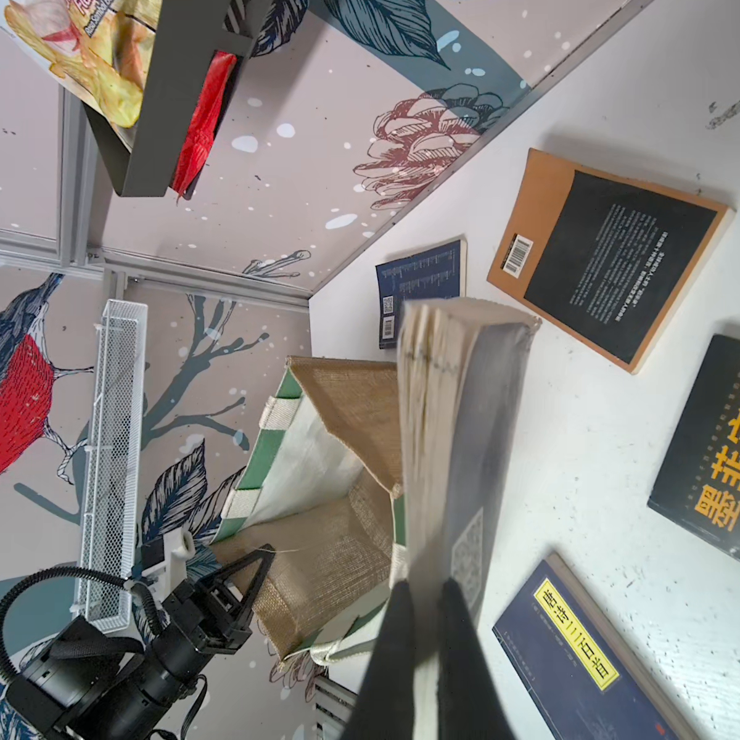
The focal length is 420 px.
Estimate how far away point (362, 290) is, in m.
0.765
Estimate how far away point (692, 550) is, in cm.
34.7
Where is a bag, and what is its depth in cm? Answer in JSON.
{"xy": [316, 502], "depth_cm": 55.8}
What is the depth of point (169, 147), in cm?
34.5
